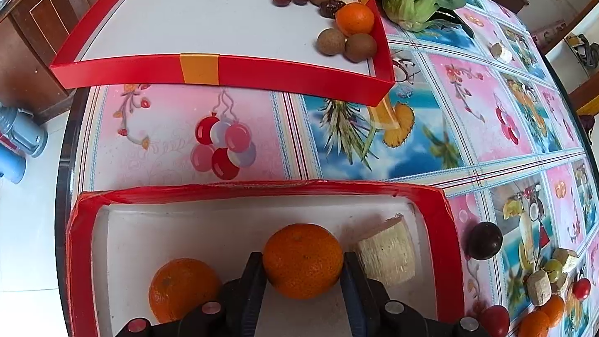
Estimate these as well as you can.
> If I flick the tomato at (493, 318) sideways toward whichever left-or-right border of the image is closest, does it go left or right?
Right
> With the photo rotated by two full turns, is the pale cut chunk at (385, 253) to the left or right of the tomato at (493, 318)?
Left
